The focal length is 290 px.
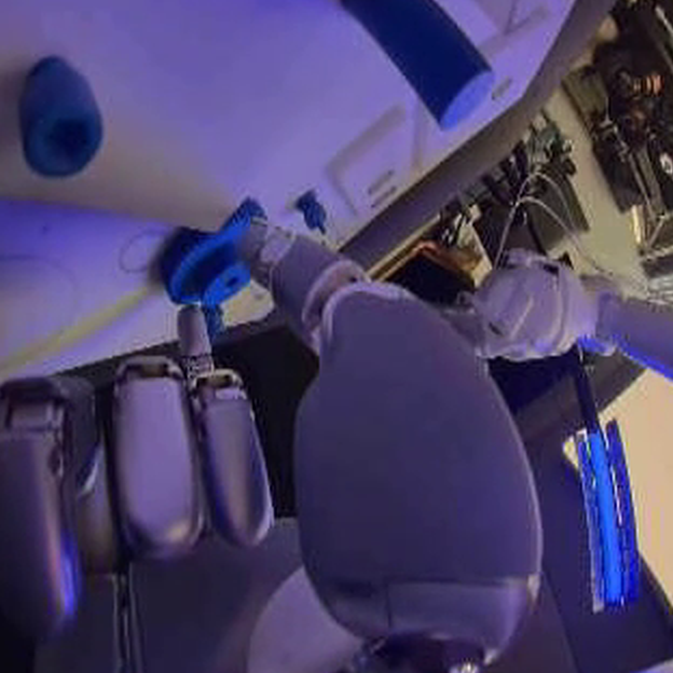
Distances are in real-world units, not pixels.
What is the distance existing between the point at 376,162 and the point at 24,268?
0.183m

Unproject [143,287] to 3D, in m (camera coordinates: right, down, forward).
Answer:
(-0.096, -0.021, 0.124)

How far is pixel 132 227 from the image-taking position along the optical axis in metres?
0.087

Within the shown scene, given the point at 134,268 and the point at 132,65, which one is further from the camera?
the point at 134,268

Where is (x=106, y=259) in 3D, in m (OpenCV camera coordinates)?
(-0.087, -0.026, 0.088)

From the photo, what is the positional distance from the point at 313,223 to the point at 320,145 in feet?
0.148

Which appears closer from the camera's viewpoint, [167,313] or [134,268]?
[134,268]

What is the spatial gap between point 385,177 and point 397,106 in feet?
0.222

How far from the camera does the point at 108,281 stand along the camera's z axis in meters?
0.098

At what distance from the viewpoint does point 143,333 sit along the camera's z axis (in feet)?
0.533

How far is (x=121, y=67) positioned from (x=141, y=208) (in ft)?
0.126

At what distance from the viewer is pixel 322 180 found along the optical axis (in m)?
0.166

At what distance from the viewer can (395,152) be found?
0.178 m

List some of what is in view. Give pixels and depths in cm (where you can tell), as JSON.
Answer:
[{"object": "short peg", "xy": [61, 117], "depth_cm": 2.3}, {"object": "blue cylinder", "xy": [415, 33]}]

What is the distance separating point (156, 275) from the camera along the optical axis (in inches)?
4.95

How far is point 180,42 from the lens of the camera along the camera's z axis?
42 mm

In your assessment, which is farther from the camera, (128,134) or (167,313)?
(167,313)

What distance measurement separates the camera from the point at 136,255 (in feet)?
0.334
